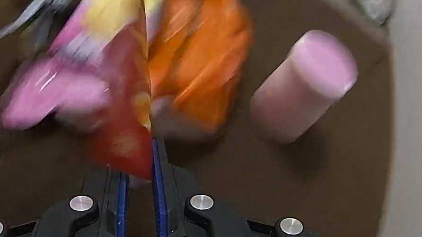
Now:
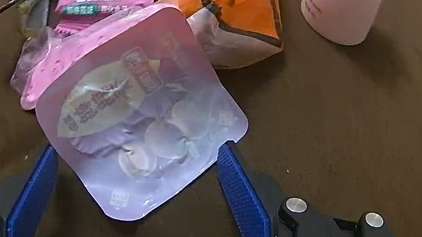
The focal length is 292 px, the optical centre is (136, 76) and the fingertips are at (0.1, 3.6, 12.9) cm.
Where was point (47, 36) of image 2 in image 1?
[38, 65]
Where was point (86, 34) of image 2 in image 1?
[69, 79]
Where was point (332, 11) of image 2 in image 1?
[273, 113]
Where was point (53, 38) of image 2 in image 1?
[43, 68]
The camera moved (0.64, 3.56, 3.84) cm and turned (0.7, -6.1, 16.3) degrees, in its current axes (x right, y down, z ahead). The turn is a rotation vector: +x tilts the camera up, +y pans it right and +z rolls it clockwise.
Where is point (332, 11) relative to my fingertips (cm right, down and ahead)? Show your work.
In image 1: (273, 113)
Lens distortion: too large to triangulate
Estimated depth ≈ 14.1 cm
Right of the camera ≈ 11.5 cm
Down from the camera ≈ -3.8 cm
Offset = (right, down, depth) - fingertips = (11.5, -3.8, 14.1) - (0.1, 3.6, 12.9) = (11.4, -7.4, 1.2) cm
If I closed now, would that point be between the fingertips? no
